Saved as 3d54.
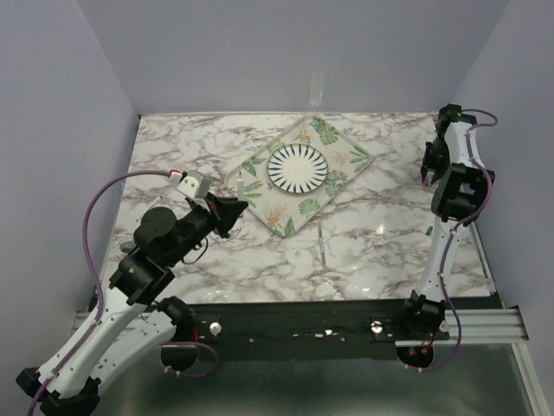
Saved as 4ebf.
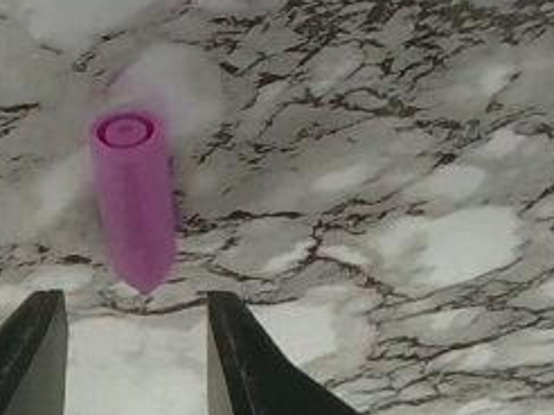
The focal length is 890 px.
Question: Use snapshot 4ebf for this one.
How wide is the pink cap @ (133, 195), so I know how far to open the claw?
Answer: about 1.3cm

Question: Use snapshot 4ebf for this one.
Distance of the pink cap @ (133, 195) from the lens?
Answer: about 14.8cm

